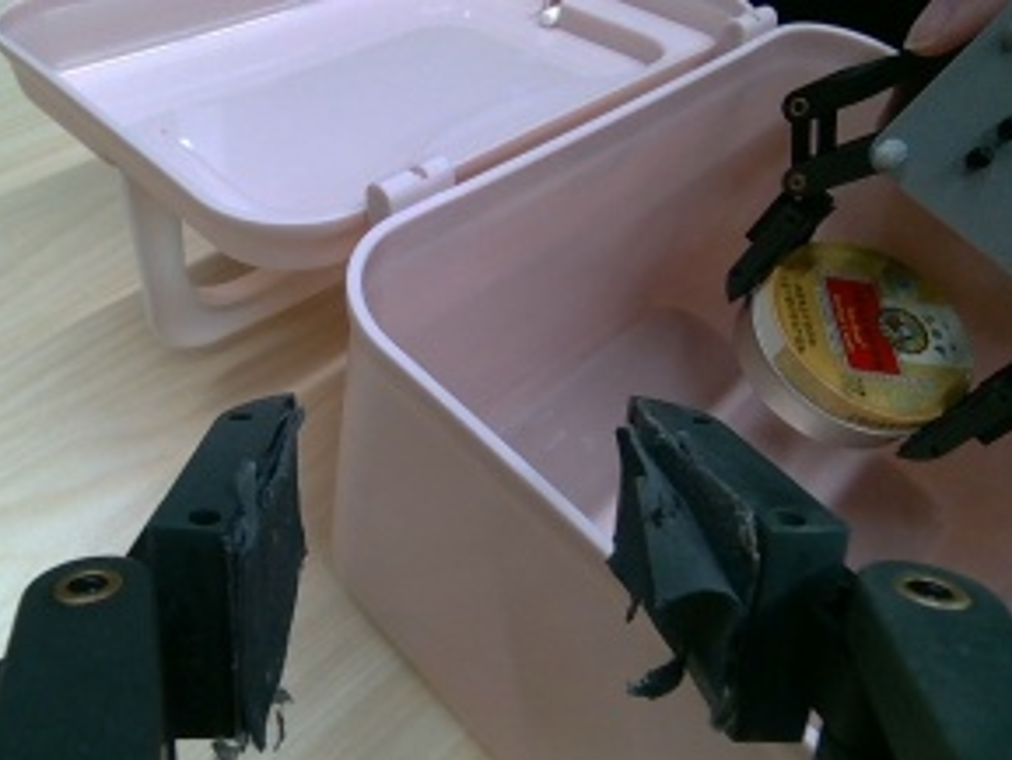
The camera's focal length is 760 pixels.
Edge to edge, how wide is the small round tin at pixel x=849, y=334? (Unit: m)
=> Approximately 0.063 m.
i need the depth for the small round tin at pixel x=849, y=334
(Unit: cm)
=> Approximately 24.0 cm.
